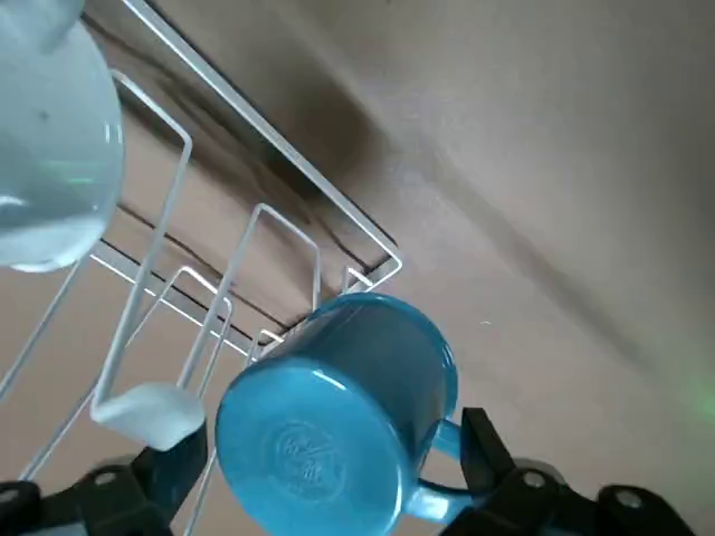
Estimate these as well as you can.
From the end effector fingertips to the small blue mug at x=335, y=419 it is 3.4 cm.
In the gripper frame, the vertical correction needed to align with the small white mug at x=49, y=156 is 8.4 cm up.
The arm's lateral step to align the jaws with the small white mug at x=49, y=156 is 5.9 cm to the left.
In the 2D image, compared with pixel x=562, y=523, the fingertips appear higher.
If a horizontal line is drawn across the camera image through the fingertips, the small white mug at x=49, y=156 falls above it.
